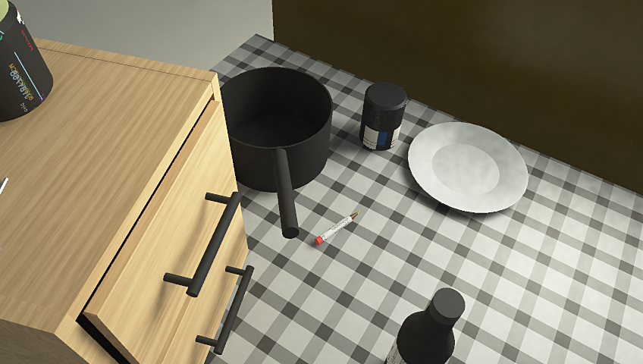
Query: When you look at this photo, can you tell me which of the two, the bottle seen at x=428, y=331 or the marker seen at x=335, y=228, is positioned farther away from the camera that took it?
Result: The marker.
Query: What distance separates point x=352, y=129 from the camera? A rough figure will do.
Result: 89 centimeters.
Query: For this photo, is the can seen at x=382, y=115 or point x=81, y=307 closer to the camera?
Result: Point x=81, y=307.
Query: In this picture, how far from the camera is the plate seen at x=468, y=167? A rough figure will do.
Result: 83 centimeters.
